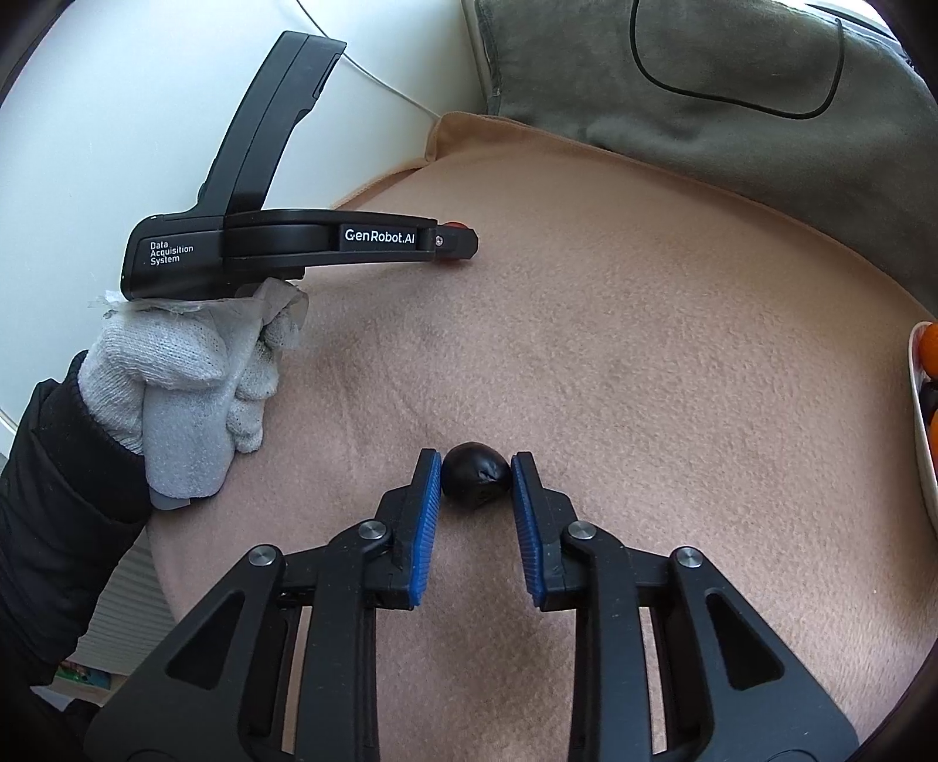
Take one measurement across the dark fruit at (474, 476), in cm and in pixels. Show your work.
Physical size ≈ 2.2 cm
Edges: (459, 445), (487, 503)
Apparent size = √((487 − 459)² + (503 − 445)²) = 64 px
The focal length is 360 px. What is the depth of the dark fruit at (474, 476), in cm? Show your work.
Distance from the camera = focal length × physical size ÷ apparent size = 360 × 2.2 ÷ 64 = 12.4 cm
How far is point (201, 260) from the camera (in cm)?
8.7
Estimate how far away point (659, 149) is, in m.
0.23
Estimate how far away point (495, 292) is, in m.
0.19
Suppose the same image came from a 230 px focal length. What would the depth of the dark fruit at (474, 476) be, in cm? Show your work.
Distance from the camera = focal length × physical size ÷ apparent size = 230 × 2.2 ÷ 64 = 7.9 cm
